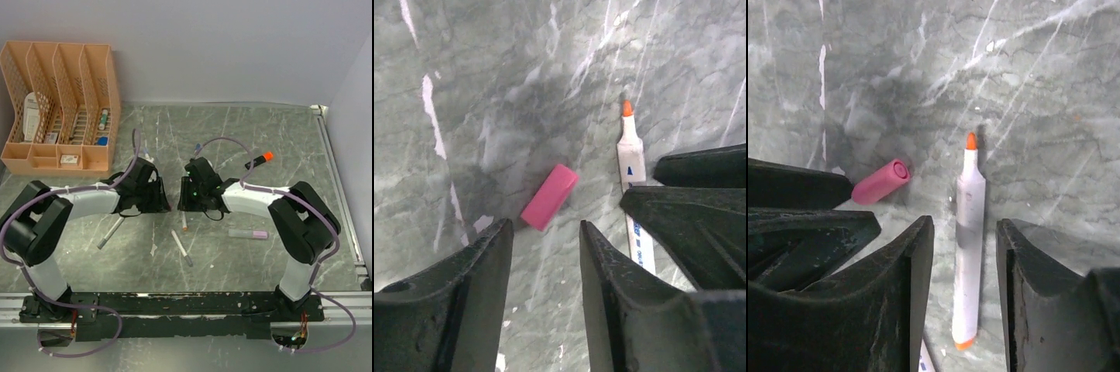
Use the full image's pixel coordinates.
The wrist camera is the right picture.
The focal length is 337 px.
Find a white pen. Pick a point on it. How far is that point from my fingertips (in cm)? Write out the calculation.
Where the fingertips would meet: at (964, 226), depth: about 14.9 cm
White pen: at (969, 232), depth: about 15.6 cm
Ahead = object depth - fingertip depth = 15.6 - 14.9 = 0.7 cm
Right of the fingertips: about 0.2 cm
Down from the fingertips: about 0.4 cm
Straight-line distance = sqrt(ahead^2 + right^2 + down^2) = sqrt(0.7^2 + 0.2^2 + 0.4^2) = 0.8 cm
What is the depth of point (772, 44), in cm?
17.0
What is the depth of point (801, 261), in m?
0.132
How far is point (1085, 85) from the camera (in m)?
0.123
